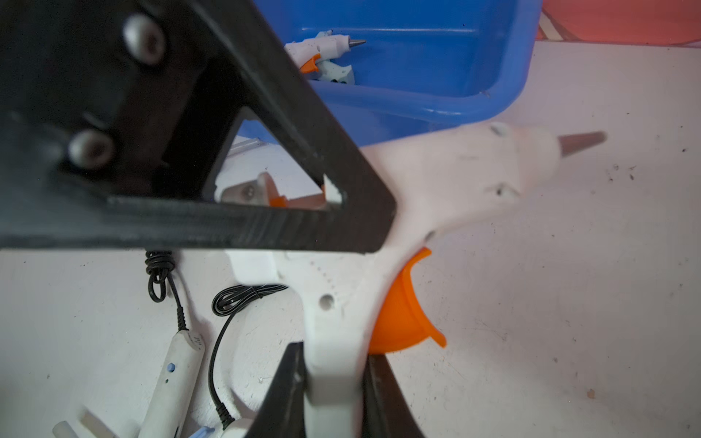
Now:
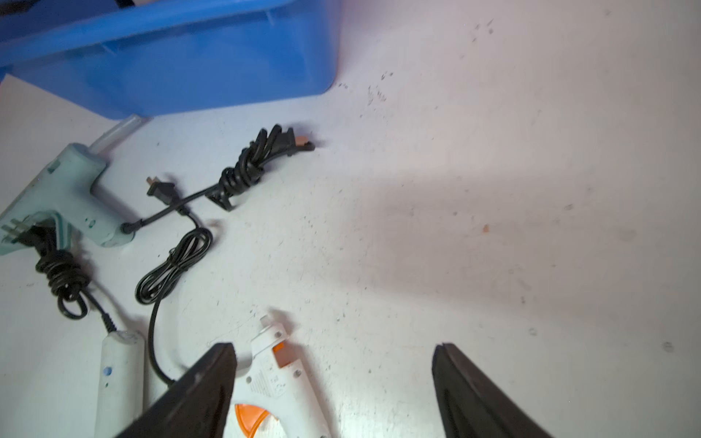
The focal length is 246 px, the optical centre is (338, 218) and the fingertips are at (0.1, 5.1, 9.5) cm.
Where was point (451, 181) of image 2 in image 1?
[556, 322]
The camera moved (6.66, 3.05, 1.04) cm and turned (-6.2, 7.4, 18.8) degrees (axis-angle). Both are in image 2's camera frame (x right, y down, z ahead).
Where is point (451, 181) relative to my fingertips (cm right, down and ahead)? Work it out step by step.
Same point in image 1: (556, 322)
Lens distortion: small
Corrected for the turn = (556, 322) rotated by (6.2, -7.4, -18.8) degrees = (516, 223)
Parallax in x = 516 - 451 = 65 px
Pixels from centre = 516 - 338 = 178 px
Depth = (focal length * move right - pixels from centre * move ahead) / parallax = (246 * 6.66 - 178 * 1.04) / 65 = (1638.36 - 185.12) / 65 = 1453.24 / 65 = 22.4 cm
Right of the camera: about 10.3 cm
Down from the camera: about -3.2 cm
Offset = (right, down, depth) - fingertips = (10.3, -3.2, 22.4) - (0.1, 5.1, 9.5) = (10.2, -8.3, 12.9) cm
Is that point where the fingertips would close? no
